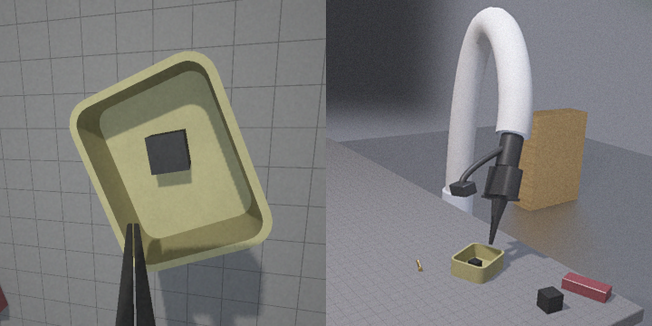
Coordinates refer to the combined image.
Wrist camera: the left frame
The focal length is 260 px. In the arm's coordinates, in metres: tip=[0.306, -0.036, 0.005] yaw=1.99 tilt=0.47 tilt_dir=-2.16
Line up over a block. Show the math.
Block: pixel (168, 152)
Going straight down, the gripper lands at: (154, 192)
Gap right in the picture ~ 0.012 m
Gap up in the picture ~ 0.030 m
Picture right, in the arm's axes = (cos(yaw), sin(yaw)) = (cos(1.99), sin(1.99)) = (-0.407, 0.913)
Picture up, in the arm's axes = (-sin(yaw), cos(yaw)) = (-0.913, -0.407)
Move = gap right * picture right + gap up * picture up = 0.012 * (-0.407, 0.913) + 0.030 * (-0.913, -0.407) = (-0.032, -0.001) m
Target = tip + move = (0.306, -0.036) + (-0.032, -0.001) = (0.274, -0.037) m
Distance to move = sqrt((-0.032)**2 + (-0.001)**2) = 0.032 m
Lined up already (within 0.02 m)? 0.032 >= 0.02, so no
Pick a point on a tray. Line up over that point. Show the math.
Tray: pixel (179, 200)
Going straight down, the gripper lands at: (154, 192)
Gap right in the picture ~ 0.017 m
Gap up in the picture ~ -0.004 m
Picture right, in the arm's axes = (cos(yaw), sin(yaw)) = (cos(1.99), sin(1.99)) = (-0.407, 0.913)
Picture up, in the arm's axes = (-sin(yaw), cos(yaw)) = (-0.913, -0.407)
Move = gap right * picture right + gap up * picture up = 0.017 * (-0.407, 0.913) + (-0.004) * (-0.913, -0.407) = (-0.003, 0.017) m
Target = tip + move = (0.306, -0.036) + (-0.003, 0.017) = (0.303, -0.019) m
Distance to move = sqrt((-0.003)**2 + 0.017**2) = 0.017 m
Lined up already (within 0.02 m)? 0.017 < 0.02, so yes
